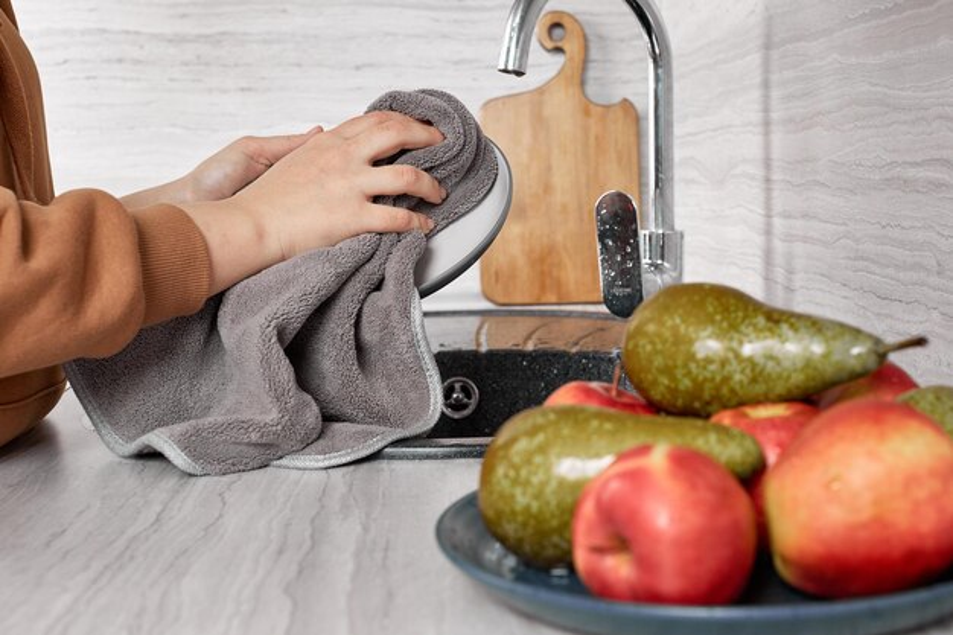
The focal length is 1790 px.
Input: Please estimate the real-world length of the faucet handle lever near [618, 253], taking its longest visible dimension. [meters] Answer in JSON.
Output: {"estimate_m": 0.10}
Input: Please estimate the real-world length of the knitted sleeve cuff near [171, 262], taking its longest visible dimension. [meters] Answer in JSON.
Output: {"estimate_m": 0.08}
Input: how wide would u say the red apple near [664, 529] is
[meters] Answer in JSON.
Output: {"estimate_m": 0.07}
